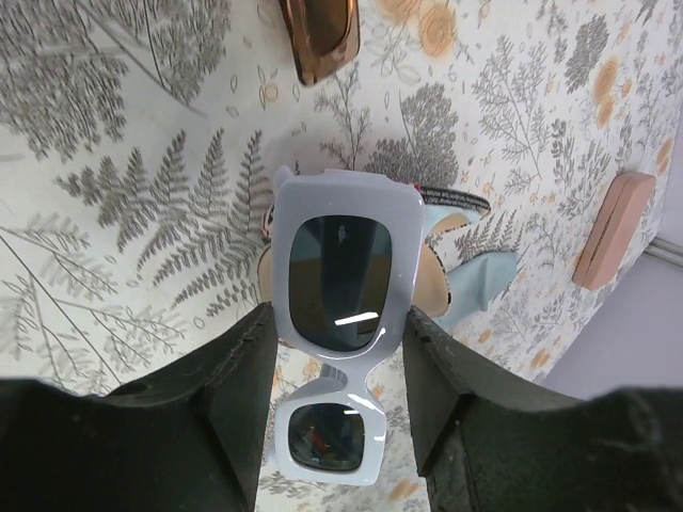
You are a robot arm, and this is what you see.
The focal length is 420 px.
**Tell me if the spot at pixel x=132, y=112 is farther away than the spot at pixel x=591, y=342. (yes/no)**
no

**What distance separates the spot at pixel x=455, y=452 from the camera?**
7.5 cm

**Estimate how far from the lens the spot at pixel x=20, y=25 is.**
13.7 cm

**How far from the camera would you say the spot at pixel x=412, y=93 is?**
25.4 cm

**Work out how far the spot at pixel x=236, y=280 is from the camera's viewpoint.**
23.6 cm

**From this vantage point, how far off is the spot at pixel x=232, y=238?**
22.2 cm

